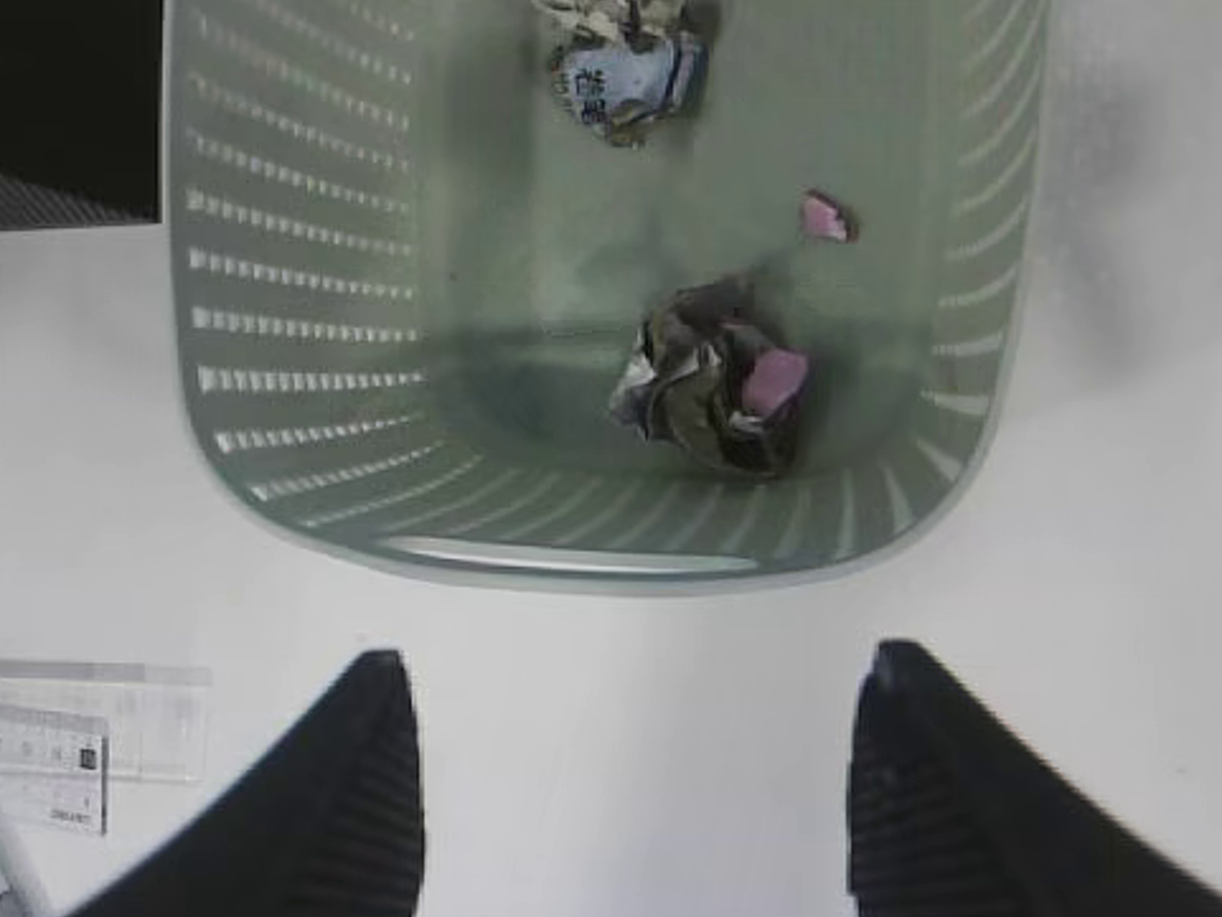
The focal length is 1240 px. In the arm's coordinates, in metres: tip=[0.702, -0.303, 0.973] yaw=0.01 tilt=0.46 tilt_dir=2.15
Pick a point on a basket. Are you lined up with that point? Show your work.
Basket: pixel (611, 212)
Going straight down, the gripper lands at: (761, 537)
Error right in the image ≈ -0.047 m
Error up in the image ≈ 0.068 m
Image right, in the arm's axes = (cos(yaw), sin(yaw)) = (cos(0.01), sin(0.01)) = (1.000, 0.010)
Image up, in the arm's axes = (-sin(yaw), cos(yaw)) = (-0.010, 1.000)
Move = error right × image right + error up × image up = -0.047 × (1.000, 0.010) + 0.068 × (-0.010, 1.000) = (-0.048, 0.068) m
Target = tip + move = (0.702, -0.303) + (-0.048, 0.068) = (0.654, -0.235) m
Distance to move = √((-0.048)² + 0.068²) = 0.083 m
Lined up (within 0.02 m)? 0.083 ≥ 0.02, so no
